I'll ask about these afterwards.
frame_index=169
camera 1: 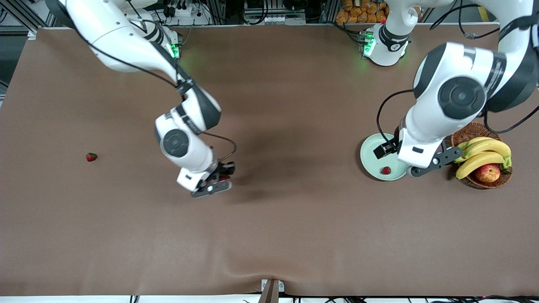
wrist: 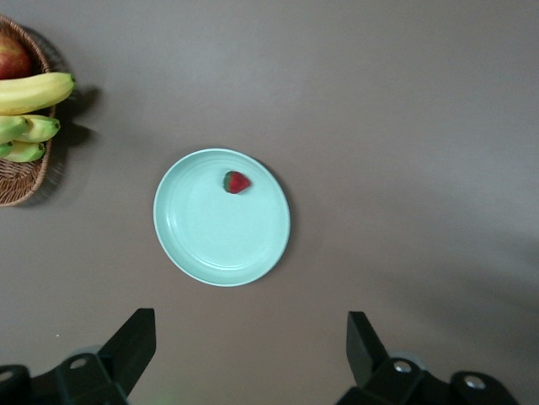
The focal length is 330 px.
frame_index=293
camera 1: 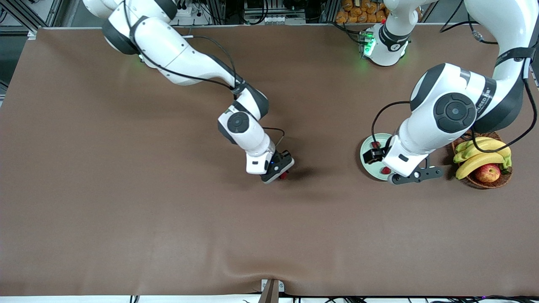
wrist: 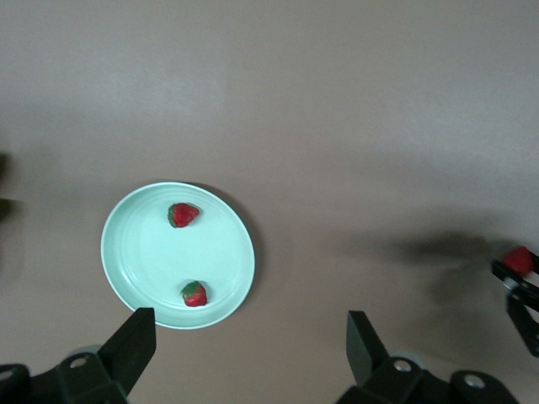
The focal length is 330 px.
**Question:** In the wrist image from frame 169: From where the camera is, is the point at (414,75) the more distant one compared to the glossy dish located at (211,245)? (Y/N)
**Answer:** N

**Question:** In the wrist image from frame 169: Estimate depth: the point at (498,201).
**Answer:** About 0.414 m.

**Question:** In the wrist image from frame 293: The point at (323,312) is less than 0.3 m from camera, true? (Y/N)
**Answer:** N

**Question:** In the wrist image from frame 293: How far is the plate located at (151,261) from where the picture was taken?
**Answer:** Depth: 0.440 m.

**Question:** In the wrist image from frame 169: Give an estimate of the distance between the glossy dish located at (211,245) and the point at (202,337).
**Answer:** Somewhere around 0.163 m.

